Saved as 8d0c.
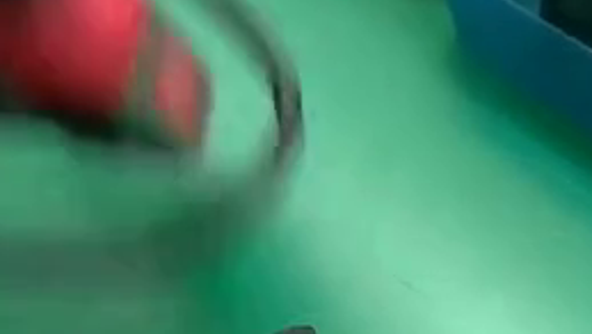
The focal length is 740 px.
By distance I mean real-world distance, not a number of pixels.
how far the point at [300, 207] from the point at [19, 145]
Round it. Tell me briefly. It comes to 0.16 meters.
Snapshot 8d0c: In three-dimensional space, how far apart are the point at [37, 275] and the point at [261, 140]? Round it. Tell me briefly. My estimate is 0.13 meters.
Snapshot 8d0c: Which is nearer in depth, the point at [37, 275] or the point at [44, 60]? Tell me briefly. Pretty sure it's the point at [44, 60].
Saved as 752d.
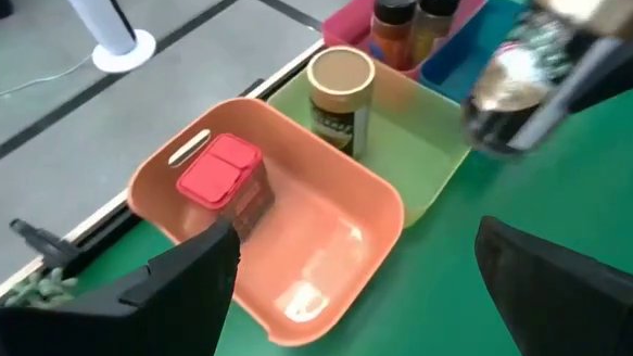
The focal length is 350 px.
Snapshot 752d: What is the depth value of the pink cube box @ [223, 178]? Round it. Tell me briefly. About 0.28 meters from the camera.
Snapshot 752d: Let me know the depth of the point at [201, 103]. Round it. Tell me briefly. Its depth is about 1.56 meters.
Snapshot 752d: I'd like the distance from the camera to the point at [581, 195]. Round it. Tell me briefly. 0.36 meters.
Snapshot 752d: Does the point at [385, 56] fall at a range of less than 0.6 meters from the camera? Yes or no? Yes.
